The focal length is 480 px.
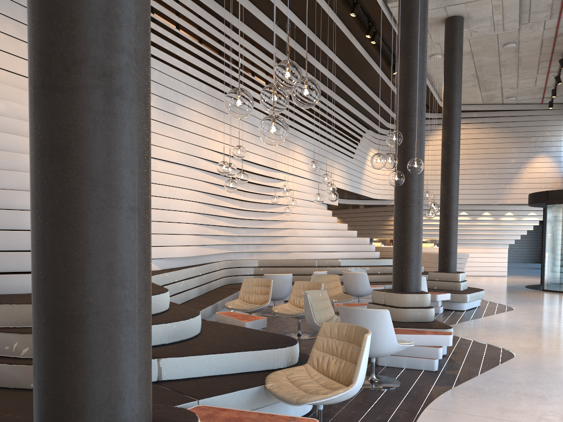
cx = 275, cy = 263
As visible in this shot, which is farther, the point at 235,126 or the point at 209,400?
the point at 235,126

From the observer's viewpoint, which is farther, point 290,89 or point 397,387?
point 397,387

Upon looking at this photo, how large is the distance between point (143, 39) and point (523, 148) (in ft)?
60.0

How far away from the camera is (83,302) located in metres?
1.45

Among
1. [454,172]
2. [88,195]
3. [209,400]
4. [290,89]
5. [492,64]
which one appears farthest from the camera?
[492,64]

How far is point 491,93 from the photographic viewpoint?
15628 mm

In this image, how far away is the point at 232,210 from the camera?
9.66 meters

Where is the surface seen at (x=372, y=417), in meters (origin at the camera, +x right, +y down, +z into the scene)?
(0.76, 1.21, 3.79)

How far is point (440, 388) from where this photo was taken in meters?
4.57

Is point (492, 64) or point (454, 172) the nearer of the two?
point (454, 172)

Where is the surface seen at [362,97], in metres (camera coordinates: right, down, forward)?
(2.57, -4.91, 14.35)

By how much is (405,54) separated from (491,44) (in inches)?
280

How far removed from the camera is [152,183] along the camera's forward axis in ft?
22.6

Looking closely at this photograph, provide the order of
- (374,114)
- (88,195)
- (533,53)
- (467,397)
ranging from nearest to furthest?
1. (88,195)
2. (467,397)
3. (533,53)
4. (374,114)

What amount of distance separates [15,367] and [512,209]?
60.2ft

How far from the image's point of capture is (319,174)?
41.8 feet

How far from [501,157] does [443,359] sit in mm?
13932

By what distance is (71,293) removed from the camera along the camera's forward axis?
4.74 ft

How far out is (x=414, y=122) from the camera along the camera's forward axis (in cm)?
616

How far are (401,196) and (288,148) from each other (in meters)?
5.16

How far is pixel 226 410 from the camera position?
9.44 ft

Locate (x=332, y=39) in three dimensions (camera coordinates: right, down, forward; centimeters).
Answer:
(124, -492, 1066)

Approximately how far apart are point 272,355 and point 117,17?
2.71 meters
